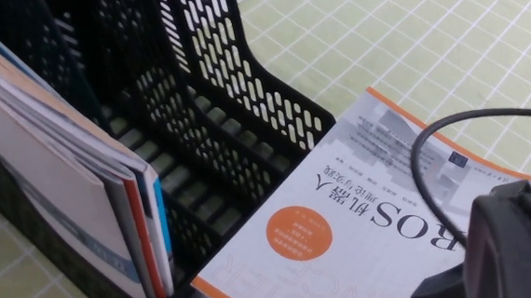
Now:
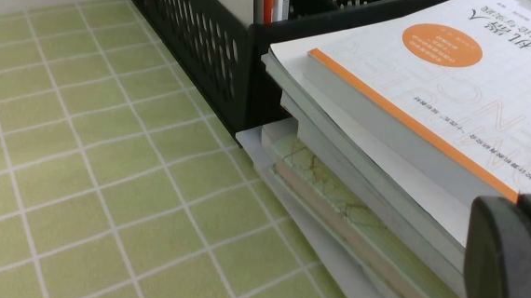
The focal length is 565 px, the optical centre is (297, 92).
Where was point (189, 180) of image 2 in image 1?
out of view
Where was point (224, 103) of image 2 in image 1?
out of view
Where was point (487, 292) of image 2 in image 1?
on the gripper
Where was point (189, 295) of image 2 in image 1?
out of view
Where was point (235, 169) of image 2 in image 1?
out of view
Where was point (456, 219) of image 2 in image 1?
out of view
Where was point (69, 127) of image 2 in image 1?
out of view
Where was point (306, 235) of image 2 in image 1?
out of view
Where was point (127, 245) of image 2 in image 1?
out of view
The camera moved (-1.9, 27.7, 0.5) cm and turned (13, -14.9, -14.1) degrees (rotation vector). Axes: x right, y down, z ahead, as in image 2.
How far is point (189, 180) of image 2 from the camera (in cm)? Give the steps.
In image 1: out of view, so can't triangulate
Estimated depth ≈ 41.9 cm
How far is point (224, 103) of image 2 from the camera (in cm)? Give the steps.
In image 1: out of view, so can't triangulate
Estimated depth ≈ 46.1 cm
